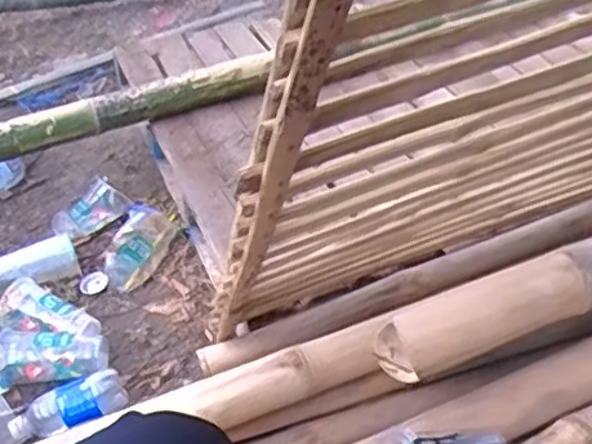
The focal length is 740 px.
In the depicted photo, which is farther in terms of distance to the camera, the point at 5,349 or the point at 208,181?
the point at 208,181

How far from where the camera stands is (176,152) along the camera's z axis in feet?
4.648

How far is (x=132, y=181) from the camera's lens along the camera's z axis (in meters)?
1.502

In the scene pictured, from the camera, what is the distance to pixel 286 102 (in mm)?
478

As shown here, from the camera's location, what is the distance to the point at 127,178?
1.497m

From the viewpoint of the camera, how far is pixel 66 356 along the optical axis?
1.076 m

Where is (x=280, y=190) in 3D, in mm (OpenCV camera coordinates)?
(-13, -26, 603)

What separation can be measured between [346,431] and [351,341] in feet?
0.442

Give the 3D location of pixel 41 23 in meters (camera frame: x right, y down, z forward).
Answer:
(-0.696, -0.542, 2.009)

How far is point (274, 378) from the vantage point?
843 mm

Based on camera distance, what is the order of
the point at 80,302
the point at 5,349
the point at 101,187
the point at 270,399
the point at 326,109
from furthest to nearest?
the point at 101,187 → the point at 80,302 → the point at 5,349 → the point at 270,399 → the point at 326,109

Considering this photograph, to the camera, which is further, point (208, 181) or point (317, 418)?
point (208, 181)

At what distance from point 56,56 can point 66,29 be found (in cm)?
13.4

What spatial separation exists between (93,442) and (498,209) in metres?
0.798

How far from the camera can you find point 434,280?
1.073 m

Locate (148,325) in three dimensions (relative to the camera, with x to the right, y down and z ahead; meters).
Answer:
(-0.242, 0.171, 1.210)

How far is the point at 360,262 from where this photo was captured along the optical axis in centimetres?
104.4

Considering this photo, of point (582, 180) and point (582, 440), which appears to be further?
point (582, 180)

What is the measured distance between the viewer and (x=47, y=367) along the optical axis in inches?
42.36

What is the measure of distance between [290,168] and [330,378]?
0.378 m

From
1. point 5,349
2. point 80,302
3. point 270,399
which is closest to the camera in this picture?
point 270,399

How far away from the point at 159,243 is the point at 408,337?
2.115 feet

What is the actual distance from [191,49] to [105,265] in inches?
25.41
